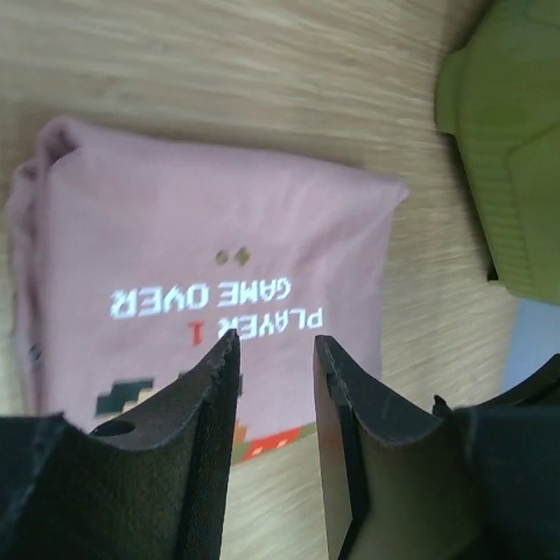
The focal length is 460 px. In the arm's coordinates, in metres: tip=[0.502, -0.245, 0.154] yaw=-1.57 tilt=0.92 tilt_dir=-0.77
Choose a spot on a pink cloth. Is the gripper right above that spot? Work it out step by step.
Pink cloth: at (154, 245)
Going straight down, the gripper lands at: (129, 276)
Offset right in the picture ≈ 0.015 m
Offset up in the picture ≈ 0.014 m
Picture right, in the arm's axes = (cos(yaw), sin(yaw)) = (cos(-1.57), sin(-1.57)) = (0.001, -1.000)
Picture up, in the arm's axes = (-sin(yaw), cos(yaw)) = (1.000, 0.001)
Move = offset right × picture right + offset up × picture up = 0.015 × (0.001, -1.000) + 0.014 × (1.000, 0.001) = (0.014, -0.015) m
Target = tip + move = (0.502, -0.245) + (0.014, -0.015) = (0.516, -0.260) m
Distance to move = √(0.014² + (-0.015)²) = 0.021 m
Lined up (within 0.02 m)? 0.021 ≥ 0.02, so no
